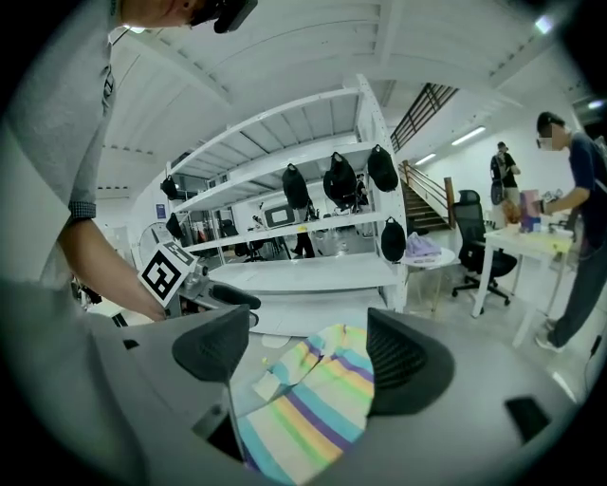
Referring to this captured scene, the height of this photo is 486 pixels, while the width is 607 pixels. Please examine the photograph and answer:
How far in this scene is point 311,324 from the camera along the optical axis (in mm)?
1132

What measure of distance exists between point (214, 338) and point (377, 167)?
852mm

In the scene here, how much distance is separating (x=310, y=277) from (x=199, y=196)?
3.738 ft

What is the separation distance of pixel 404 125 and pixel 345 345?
6.189 m

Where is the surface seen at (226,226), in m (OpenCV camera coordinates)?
(-1.676, -0.274, 2.784)

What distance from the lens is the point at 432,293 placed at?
1.265 meters

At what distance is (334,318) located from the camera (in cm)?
114.4

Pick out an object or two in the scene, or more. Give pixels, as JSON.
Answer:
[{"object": "striped cloth", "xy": [313, 407]}]

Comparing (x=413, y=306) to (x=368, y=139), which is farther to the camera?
(x=413, y=306)

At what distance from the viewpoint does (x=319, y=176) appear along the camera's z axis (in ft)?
4.194

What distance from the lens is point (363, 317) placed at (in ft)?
3.522

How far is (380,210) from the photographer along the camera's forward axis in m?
1.165

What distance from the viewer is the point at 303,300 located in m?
1.523

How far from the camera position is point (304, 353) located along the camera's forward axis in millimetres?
383

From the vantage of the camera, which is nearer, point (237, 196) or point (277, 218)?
point (277, 218)

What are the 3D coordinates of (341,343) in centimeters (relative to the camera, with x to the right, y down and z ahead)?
(11.6, 33.6, 39.9)

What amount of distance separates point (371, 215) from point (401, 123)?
223.52 inches

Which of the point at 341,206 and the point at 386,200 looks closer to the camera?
the point at 341,206
